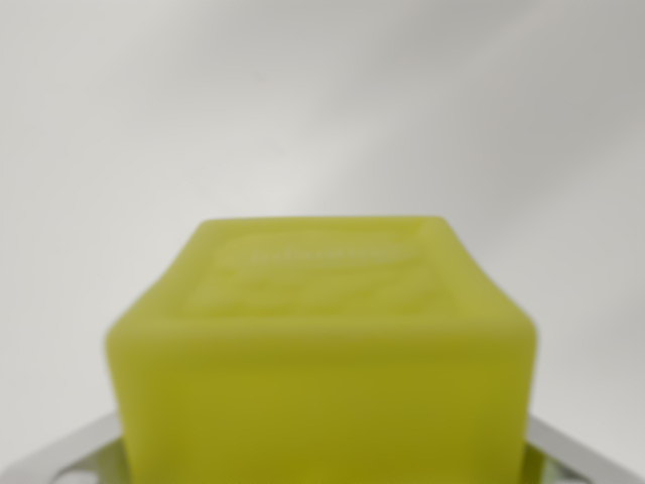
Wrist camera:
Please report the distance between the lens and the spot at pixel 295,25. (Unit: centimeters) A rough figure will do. Close to 33cm.
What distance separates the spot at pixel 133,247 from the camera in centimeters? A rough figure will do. Depth: 38cm.
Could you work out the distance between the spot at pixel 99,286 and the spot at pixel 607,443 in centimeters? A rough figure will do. Approximately 43cm.
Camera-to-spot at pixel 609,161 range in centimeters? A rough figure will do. Maybe 36cm.
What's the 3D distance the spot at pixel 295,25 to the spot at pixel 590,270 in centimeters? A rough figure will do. Close to 27cm.
